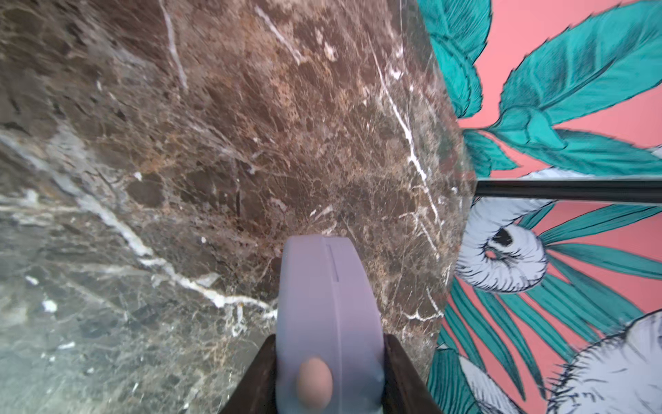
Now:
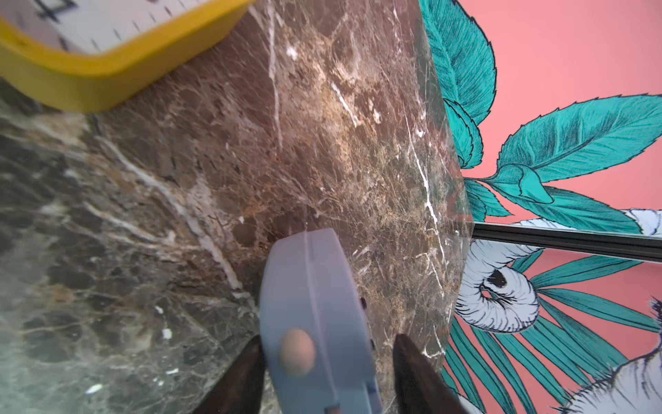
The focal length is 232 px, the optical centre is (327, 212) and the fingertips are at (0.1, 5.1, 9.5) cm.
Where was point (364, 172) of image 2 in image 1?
[317, 120]
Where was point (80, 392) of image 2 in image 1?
out of view
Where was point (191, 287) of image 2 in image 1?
[76, 254]
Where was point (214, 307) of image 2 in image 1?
[116, 276]
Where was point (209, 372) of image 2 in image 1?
[120, 344]
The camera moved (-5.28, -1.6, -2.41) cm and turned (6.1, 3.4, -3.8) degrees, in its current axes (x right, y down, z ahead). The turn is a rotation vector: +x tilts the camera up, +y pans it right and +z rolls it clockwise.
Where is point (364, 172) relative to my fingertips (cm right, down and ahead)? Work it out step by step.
In image 1: (317, 120)
Lens distortion: small
With the camera's turn undone = (317, 120) rotated by (-6.1, -3.4, 3.8) degrees = (309, 146)
Shift in x = 309 - 364 = -55 px
Pixels from centre = 309 - 327 = -18 px
Depth = (focal length · move right - pixels from centre · move ahead) / shift = (232 · (-5.28) - (-18) · (-2.41)) / (-55) = (-1224.96 - 43.38) / (-55) = -1268.34 / (-55) = 23.1 cm
Right of the camera ≈ 3.6 cm
Down from the camera ≈ -3.7 cm
Offset = (right, down, depth) - fingertips = (3.6, -3.7, 23.1) - (0.1, 5.1, 9.5) = (3.5, -8.8, 13.6) cm
Between the fingers? no
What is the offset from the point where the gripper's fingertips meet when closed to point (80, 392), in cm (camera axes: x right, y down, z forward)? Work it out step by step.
In image 1: out of view, so can't triangulate
Depth ≈ 9.5 cm
Right of the camera ≈ -10.2 cm
Down from the camera ≈ 6.9 cm
Offset = (right, down, depth) - fingertips = (-10.2, 6.9, 9.5) - (0.1, 5.1, 9.5) = (-10.3, 1.8, 0.0) cm
Between the fingers? no
